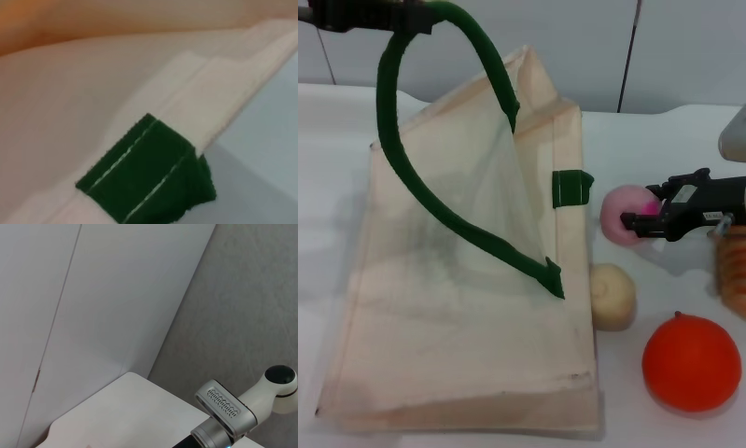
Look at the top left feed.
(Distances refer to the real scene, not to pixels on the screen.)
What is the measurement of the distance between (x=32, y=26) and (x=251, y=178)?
0.15 meters

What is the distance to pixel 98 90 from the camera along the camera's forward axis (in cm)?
24.3

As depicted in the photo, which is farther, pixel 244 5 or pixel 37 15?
pixel 37 15

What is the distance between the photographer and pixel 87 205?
193 mm

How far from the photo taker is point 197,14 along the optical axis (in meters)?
0.23

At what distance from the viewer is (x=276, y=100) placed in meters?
0.36

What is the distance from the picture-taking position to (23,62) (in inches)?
11.03

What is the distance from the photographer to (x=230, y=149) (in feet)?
1.08

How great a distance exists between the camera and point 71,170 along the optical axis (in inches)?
8.70

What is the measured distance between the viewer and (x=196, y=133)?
19.3 centimetres

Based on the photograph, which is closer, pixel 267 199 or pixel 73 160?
pixel 73 160

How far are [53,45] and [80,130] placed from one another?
0.07 meters

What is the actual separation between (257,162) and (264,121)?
3.6 cm

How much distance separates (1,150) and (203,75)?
0.334 feet

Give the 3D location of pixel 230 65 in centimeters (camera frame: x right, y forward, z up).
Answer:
(3.3, 20.8, 1.9)

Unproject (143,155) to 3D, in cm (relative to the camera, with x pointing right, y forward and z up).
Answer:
(-0.2, 19.4, -1.6)

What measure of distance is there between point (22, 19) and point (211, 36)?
11.3 cm

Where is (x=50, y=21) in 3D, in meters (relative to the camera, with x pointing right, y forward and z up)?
(-0.053, 0.292, 0.048)

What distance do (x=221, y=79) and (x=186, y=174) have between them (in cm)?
4.4

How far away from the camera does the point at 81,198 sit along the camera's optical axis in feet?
0.65

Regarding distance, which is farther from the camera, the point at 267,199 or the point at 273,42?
the point at 267,199
